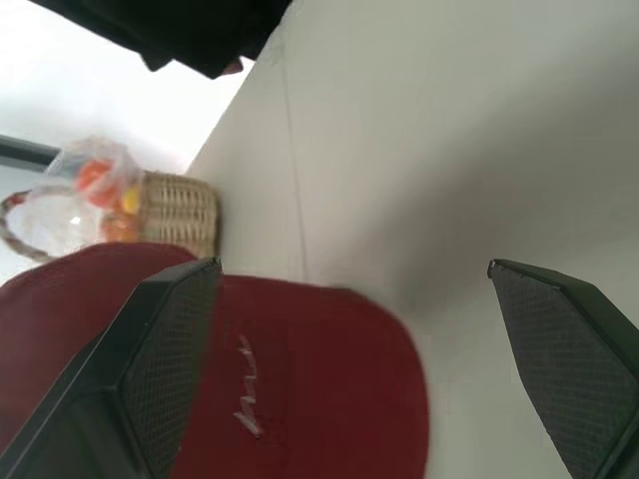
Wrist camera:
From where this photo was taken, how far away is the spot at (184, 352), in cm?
7.6 cm
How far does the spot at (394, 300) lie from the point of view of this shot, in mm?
250 mm
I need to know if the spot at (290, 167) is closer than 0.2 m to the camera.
Nope
